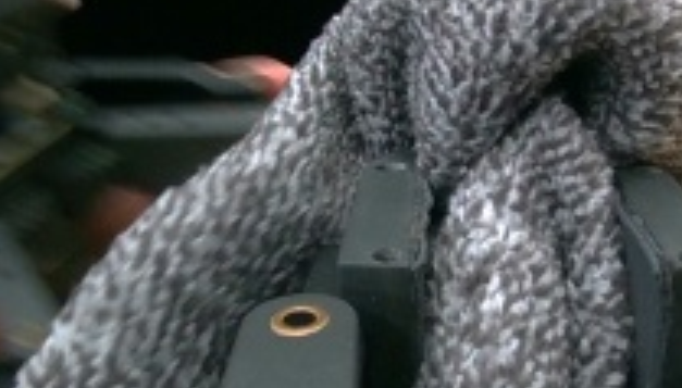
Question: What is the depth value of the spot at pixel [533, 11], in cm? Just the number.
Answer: 7.7

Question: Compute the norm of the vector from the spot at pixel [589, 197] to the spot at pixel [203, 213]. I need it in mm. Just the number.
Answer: 46

